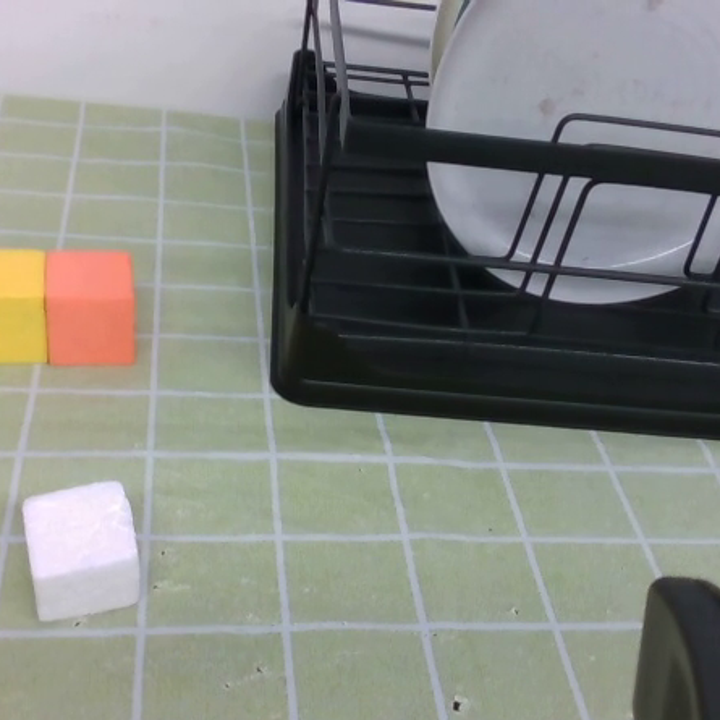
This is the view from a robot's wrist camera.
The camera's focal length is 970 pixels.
> The white cube @ (80, 533) would fall on which page of a book spread, left or right, if the image is printed mirrored?
right
> Would it be wrong to say the white cube @ (80, 533) is in the right half of the picture?
yes
